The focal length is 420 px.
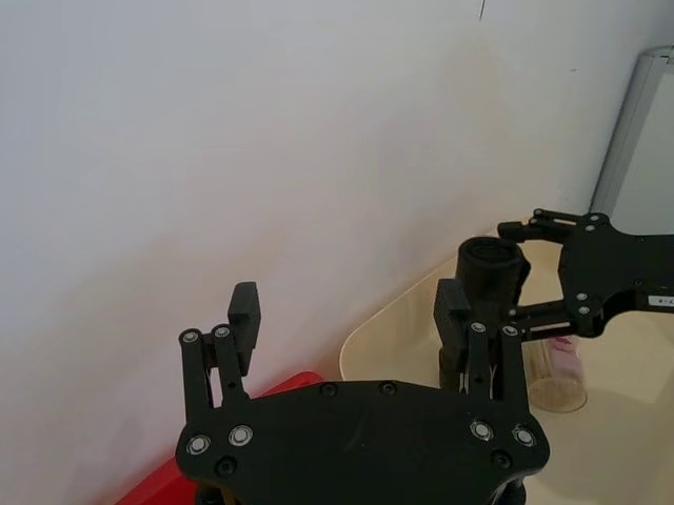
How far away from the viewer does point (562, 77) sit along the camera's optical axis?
484 mm

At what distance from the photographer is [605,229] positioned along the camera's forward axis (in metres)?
0.263

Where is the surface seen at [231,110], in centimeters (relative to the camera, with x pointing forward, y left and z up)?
(22.4, 5.7, 7.8)

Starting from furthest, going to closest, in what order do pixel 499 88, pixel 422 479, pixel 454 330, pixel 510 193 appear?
pixel 510 193, pixel 499 88, pixel 454 330, pixel 422 479

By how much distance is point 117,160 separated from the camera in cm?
19.7

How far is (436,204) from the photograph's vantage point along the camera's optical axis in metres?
0.409

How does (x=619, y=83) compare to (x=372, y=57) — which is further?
(x=619, y=83)

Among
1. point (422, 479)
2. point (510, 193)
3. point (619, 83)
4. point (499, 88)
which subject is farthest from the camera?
point (619, 83)

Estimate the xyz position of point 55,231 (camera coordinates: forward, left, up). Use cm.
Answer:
(19.2, 13.1, 1.0)

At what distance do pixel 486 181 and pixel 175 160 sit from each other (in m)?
0.350

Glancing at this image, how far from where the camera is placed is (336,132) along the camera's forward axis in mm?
282

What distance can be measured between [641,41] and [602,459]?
23.77 inches

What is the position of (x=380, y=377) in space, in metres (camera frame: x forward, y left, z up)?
(0.386, -0.042, -0.115)

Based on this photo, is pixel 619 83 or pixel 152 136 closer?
pixel 152 136

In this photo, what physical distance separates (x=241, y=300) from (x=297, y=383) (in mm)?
195

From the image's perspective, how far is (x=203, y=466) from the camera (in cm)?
10.1

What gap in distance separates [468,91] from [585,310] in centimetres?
22.4

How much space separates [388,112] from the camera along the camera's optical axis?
1.011ft

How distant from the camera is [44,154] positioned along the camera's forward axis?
0.579 ft

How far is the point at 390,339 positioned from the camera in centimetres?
40.3

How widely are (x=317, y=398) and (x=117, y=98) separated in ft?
0.525

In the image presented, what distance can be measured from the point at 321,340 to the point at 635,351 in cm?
33.4

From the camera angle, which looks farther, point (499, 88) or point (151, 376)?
point (499, 88)
